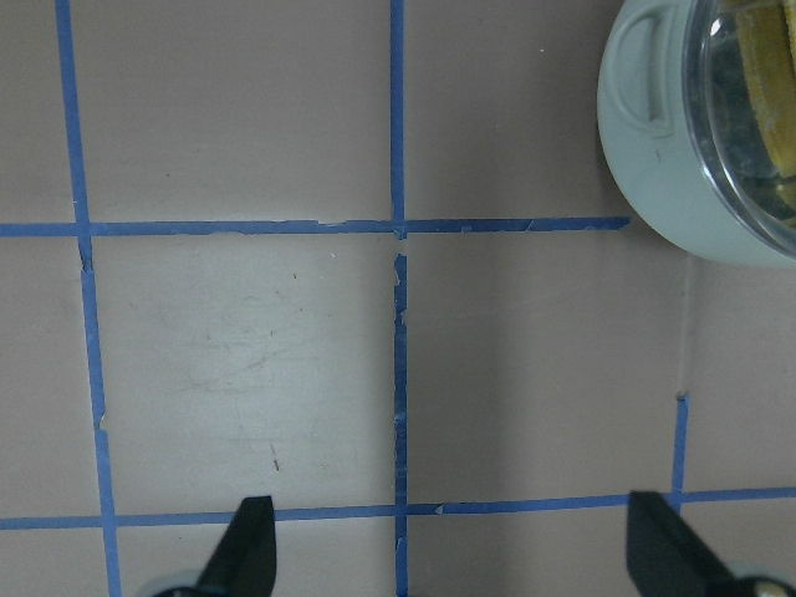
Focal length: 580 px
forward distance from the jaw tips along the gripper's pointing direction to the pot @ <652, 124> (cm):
18.6
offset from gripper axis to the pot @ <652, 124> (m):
right: 0.129, up: 0.138
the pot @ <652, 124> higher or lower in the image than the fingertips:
higher
